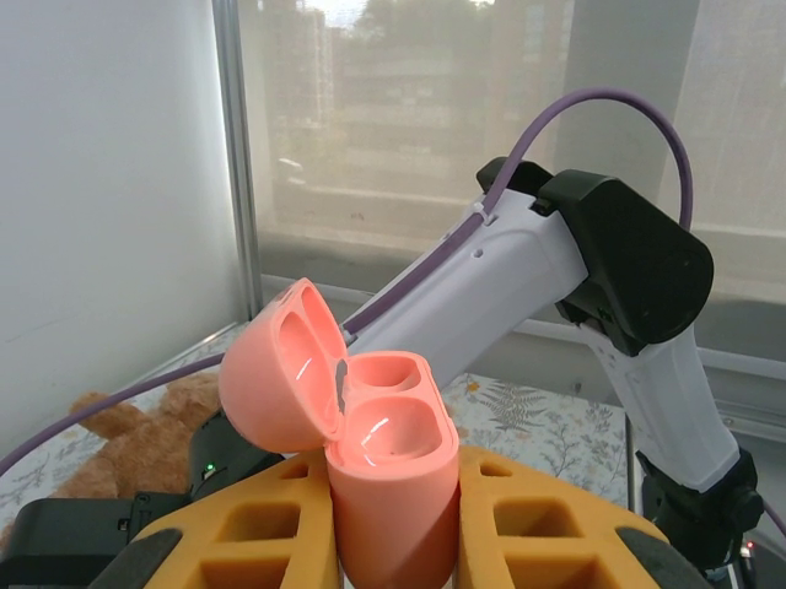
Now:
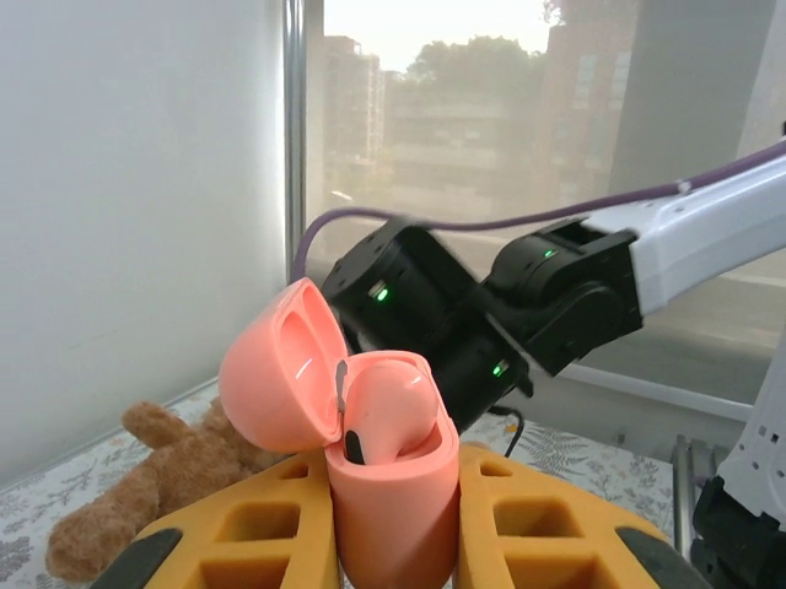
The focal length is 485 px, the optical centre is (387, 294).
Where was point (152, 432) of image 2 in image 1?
[104, 422]
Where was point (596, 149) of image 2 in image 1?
[546, 103]
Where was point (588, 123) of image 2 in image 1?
[538, 77]
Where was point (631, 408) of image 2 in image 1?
[588, 359]
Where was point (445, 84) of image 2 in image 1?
[390, 39]
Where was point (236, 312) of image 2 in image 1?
[188, 289]
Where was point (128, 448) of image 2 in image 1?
[82, 440]
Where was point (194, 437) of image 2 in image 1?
[150, 423]
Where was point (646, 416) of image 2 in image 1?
[602, 366]
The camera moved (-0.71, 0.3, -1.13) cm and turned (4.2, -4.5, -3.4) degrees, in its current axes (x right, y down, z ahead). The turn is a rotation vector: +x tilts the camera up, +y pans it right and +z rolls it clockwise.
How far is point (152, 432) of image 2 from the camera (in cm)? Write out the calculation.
Match in image 1: (104, 422)
Lens distortion: small
Corrected for the turn = (104, 422) rotated by (-4.2, 4.5, 3.4) degrees = (140, 439)
Shift in x = 140 - 152 = -12 px
Pixels from centre = 140 - 387 = -247 px
Depth = (focal length × move right - pixels from centre × move ahead) / shift = (485 × (-0.71) - (-247) × (-1.13)) / (-12) = (-344.35 - 279.11) / (-12) = -623.46 / (-12) = 52.0 cm
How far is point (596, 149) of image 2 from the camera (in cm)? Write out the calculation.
Match in image 1: (546, 103)
Lens distortion: small
Corrected for the turn = (546, 103) rotated by (-4.2, 4.5, 3.4) degrees = (595, 149)
Shift in x = 595 - 596 = -1 px, too small to triangulate
Depth ≈ 74.5 cm
